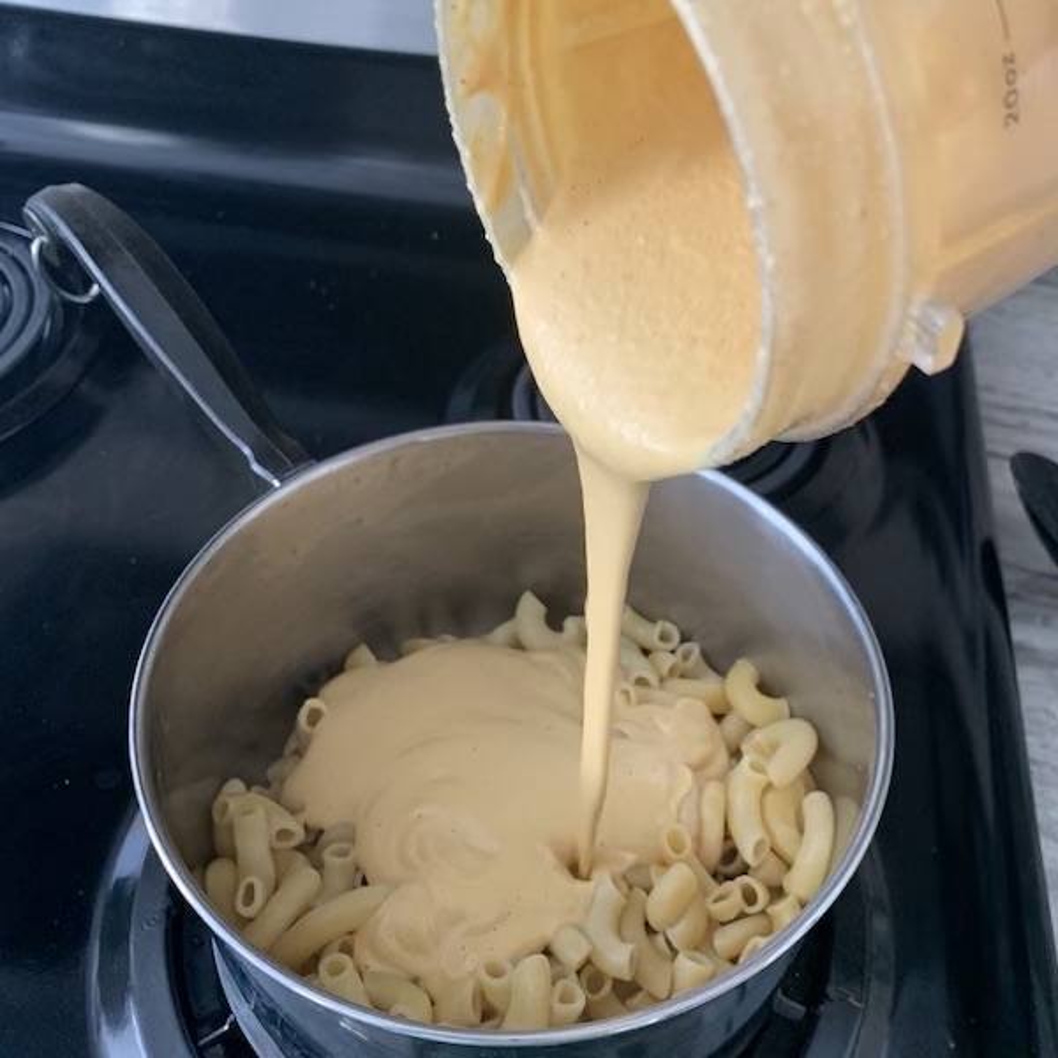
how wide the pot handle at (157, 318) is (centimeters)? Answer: 2
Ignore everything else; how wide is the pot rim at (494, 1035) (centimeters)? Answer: 18
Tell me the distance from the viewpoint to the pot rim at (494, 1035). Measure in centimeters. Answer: 48
